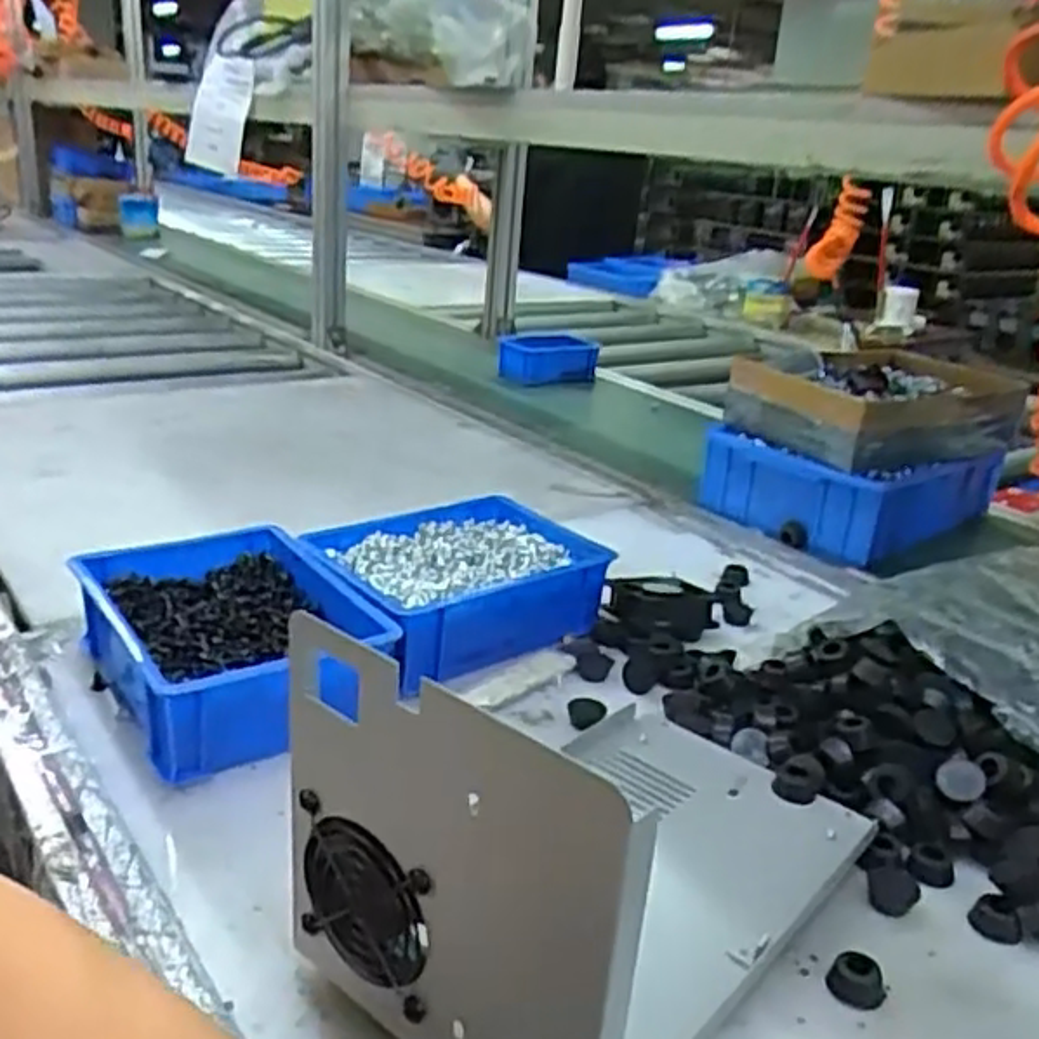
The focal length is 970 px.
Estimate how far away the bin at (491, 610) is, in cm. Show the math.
Edges: (303, 537), (615, 557)
Actual size ≈ 23.5 cm
Size in pixels = √((615 − 303)² + (557 − 537)²) = 313 px
Distance from the camera = focal length × actual size / size in pixels = 970 × 23.5 / 313 = 72.8 cm
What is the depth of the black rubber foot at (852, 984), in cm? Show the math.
Edges: (825, 980), (883, 980)
Actual size ≈ 2.6 cm
Size in pixels = 883 − 825 = 58 px
Distance from the camera = focal length × actual size / size in pixels = 970 × 2.6 / 58 = 43.5 cm
